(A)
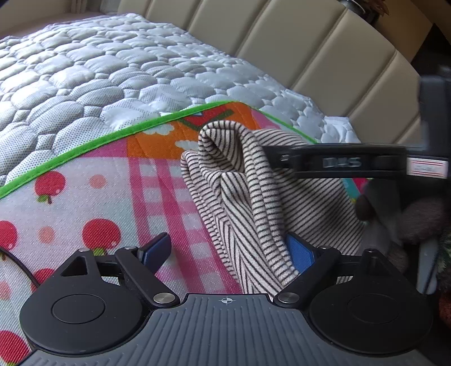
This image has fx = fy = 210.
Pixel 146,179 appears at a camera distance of 0.176 meters.
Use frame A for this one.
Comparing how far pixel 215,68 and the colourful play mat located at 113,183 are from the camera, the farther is pixel 215,68.
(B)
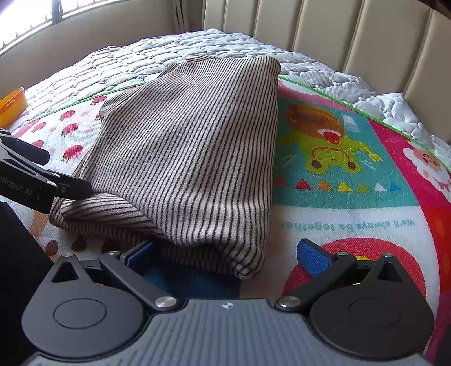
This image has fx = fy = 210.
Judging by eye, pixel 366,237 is 0.149 meters from the camera.
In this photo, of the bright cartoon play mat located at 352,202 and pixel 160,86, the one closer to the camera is the bright cartoon play mat located at 352,202.
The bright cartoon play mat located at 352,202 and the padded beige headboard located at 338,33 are 0.530 meters apart.
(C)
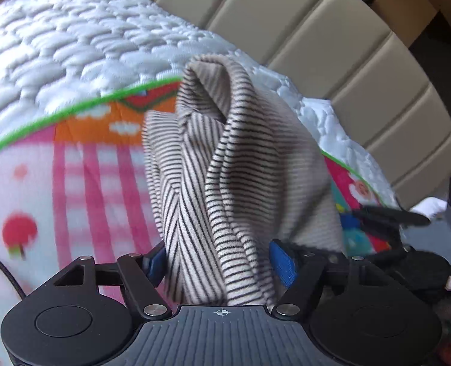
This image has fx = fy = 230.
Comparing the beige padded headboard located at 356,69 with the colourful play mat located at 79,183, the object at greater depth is the beige padded headboard.
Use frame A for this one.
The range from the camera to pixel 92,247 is 0.123 meters.
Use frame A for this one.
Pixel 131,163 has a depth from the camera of 0.180 meters.
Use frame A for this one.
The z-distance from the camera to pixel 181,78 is 0.327 meters.
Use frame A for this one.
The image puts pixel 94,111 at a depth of 0.202 meters.
